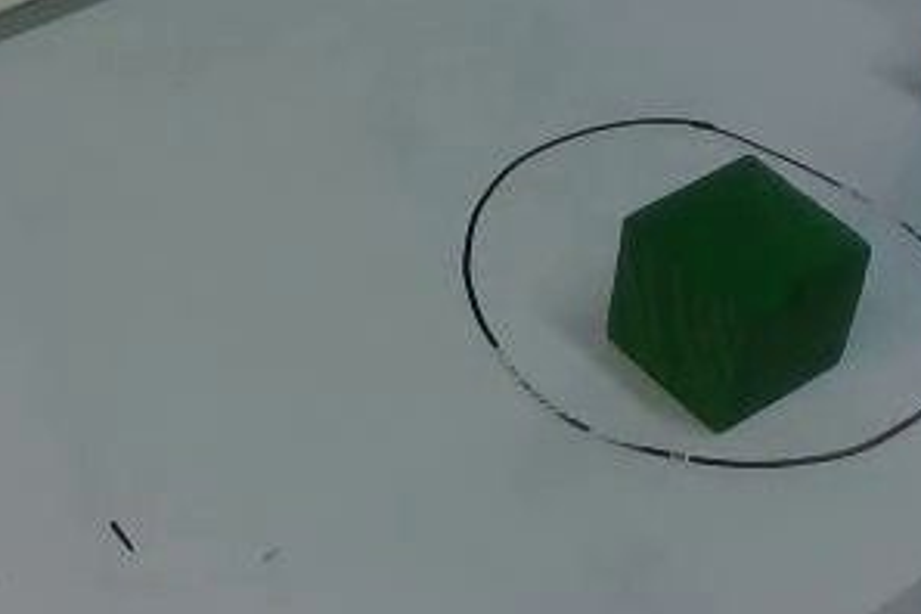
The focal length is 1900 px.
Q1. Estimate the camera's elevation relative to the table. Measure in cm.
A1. The lens's height over the table is 39.7 cm.

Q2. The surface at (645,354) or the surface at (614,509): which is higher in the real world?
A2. Of the surface at (645,354) and the surface at (614,509), the surface at (645,354) is higher.

